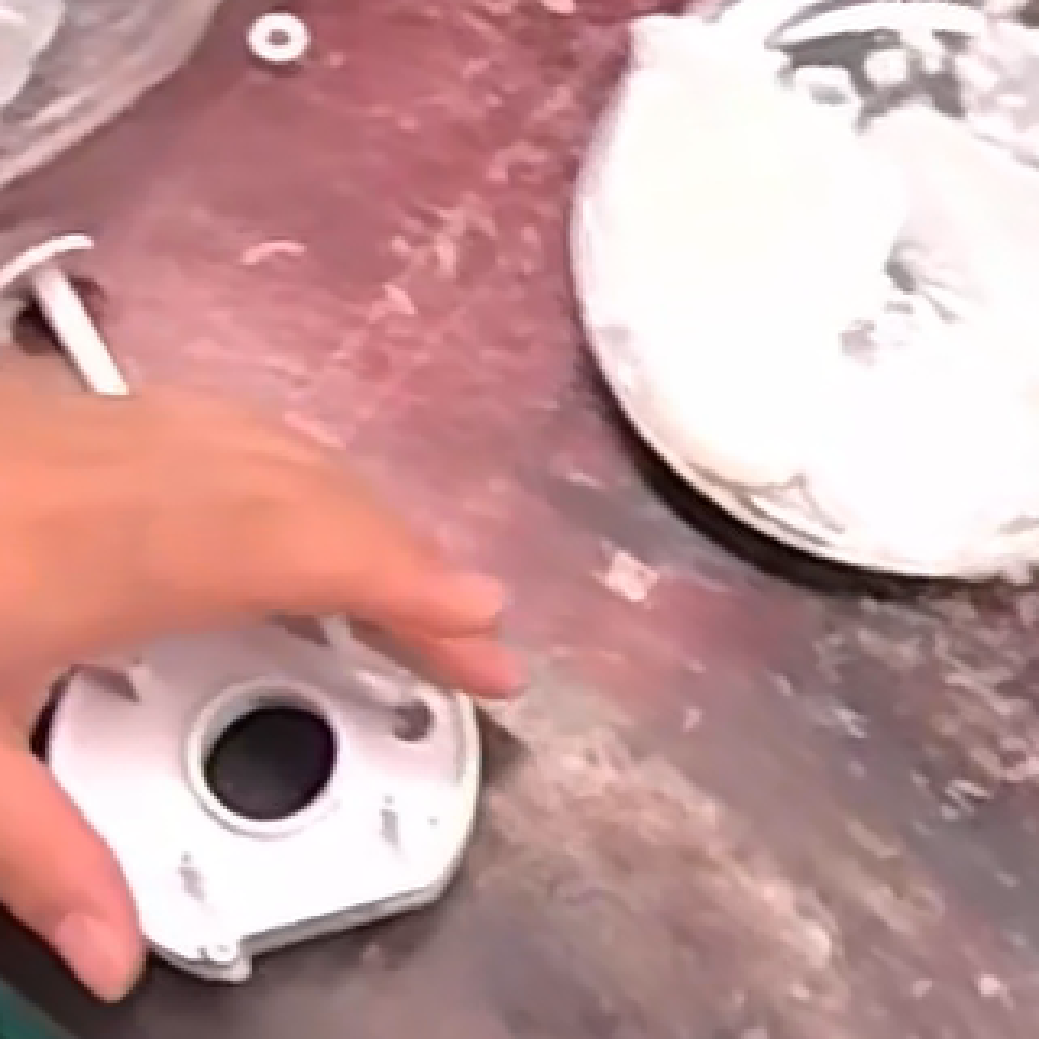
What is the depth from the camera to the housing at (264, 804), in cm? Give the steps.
Edges: (45, 763), (481, 763)
Physical size across the line of sight ≈ 7.6 cm
Size in pixels = 481 - 45 = 436 px
Focal length ≈ 1990 px
Depth = focal length * physical size / size in pixels = 1990 * 7.6 / 436 = 34.7 cm
